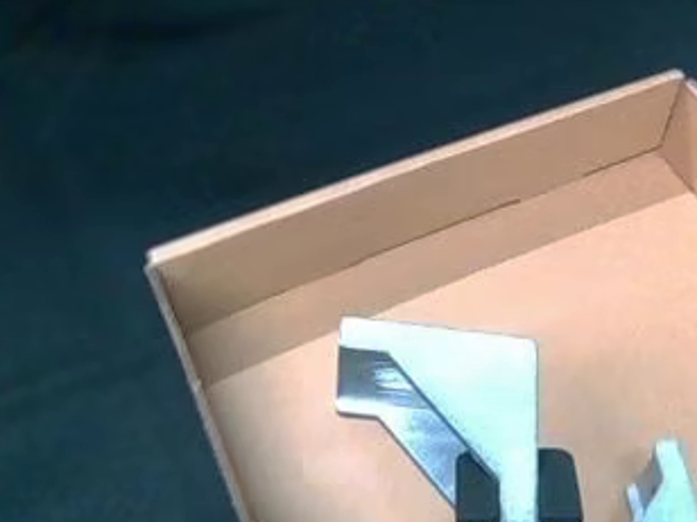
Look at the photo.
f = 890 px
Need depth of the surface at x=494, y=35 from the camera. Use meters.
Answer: 0.385 meters.
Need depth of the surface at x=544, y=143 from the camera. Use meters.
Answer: 0.311 meters.
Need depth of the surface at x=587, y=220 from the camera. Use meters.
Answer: 0.326 meters.
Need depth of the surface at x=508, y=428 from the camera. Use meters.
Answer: 0.158 meters.
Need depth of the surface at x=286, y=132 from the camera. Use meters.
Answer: 0.353 meters.
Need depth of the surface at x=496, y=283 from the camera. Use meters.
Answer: 0.312 meters.
